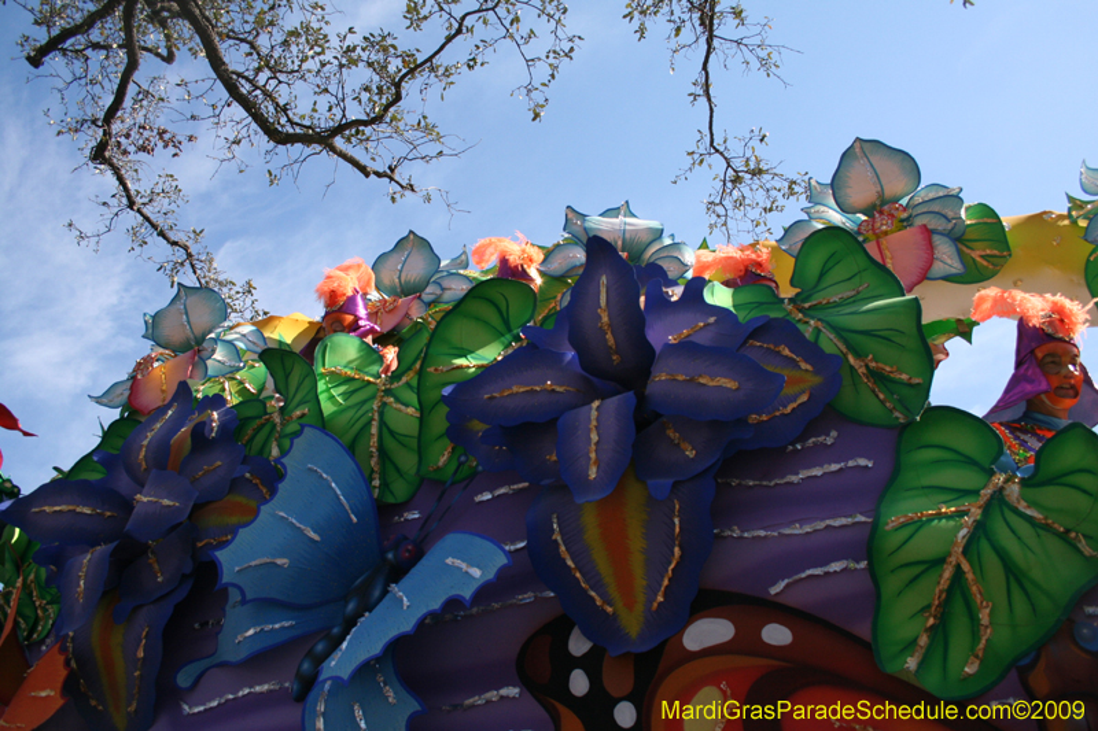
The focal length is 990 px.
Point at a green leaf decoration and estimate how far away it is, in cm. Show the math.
Position in the image: (851, 325)
Edges: (793, 265), (925, 405)
Apparent size = sqrt((925 - 793)^2 + (405 - 265)^2) = 192 px
Physical size ≈ 56.7 cm
Distance = focal length * physical size / apparent size = 990 * 56.7 / 192 = 292.4 cm
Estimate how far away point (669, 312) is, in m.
2.883
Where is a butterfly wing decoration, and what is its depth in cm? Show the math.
Position in the image: (297, 553)
Edges: (192, 685), (352, 457)
Apparent size = sqrt((352 - 192)^2 + (685 - 457)^2) = 279 px
Physical size ≈ 84.3 cm
Distance = focal length * physical size / apparent size = 990 * 84.3 / 279 = 299.1 cm
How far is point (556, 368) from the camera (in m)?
2.867
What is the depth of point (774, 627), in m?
2.586
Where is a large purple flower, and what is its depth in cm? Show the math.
Position in the image: (636, 386)
Edges: (452, 413), (833, 358)
Apparent size = sqrt((833 - 452)^2 + (413 - 358)^2) = 385 px
Physical size ≈ 108.8 cm
Distance = focal length * physical size / apparent size = 990 * 108.8 / 385 = 279.8 cm
